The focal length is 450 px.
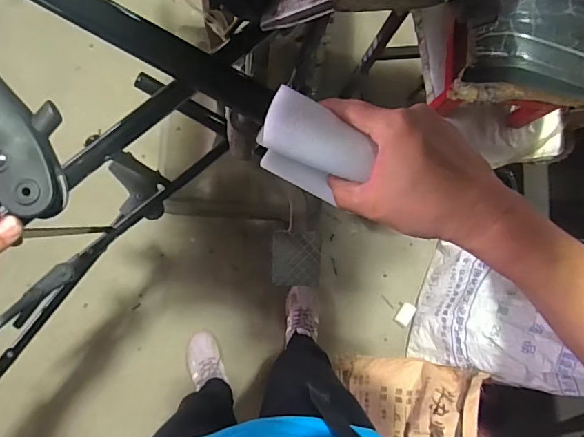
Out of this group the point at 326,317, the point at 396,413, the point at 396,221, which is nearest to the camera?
the point at 396,221

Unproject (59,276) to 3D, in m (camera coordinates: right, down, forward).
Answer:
(-0.311, 0.078, 0.612)

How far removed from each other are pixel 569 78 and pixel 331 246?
88.7cm

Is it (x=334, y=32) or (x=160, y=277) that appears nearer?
(x=160, y=277)

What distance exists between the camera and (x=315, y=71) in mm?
1026

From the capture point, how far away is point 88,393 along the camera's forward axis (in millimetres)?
1282

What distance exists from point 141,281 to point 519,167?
1.280m

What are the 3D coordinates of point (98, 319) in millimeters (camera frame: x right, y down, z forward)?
(-548, 287, 1291)

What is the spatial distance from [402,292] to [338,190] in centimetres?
119.9

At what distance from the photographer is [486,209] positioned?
10.17 inches

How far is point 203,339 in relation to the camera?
1284mm

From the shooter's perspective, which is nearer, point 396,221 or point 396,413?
point 396,221

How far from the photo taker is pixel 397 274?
1433 mm

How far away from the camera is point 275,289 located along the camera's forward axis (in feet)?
4.463

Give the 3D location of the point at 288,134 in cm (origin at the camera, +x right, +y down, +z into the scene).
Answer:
(-0.2, -5.5, 29.2)

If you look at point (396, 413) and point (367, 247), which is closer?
point (396, 413)

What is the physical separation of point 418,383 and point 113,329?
0.889 m

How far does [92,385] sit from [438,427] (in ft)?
3.119

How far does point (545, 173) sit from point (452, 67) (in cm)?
94.3

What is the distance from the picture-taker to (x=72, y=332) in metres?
1.273

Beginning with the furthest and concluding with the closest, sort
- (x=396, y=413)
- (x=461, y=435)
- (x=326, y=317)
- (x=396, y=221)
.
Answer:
(x=326, y=317)
(x=396, y=413)
(x=461, y=435)
(x=396, y=221)

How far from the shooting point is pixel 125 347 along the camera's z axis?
1302mm

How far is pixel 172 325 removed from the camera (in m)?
1.333
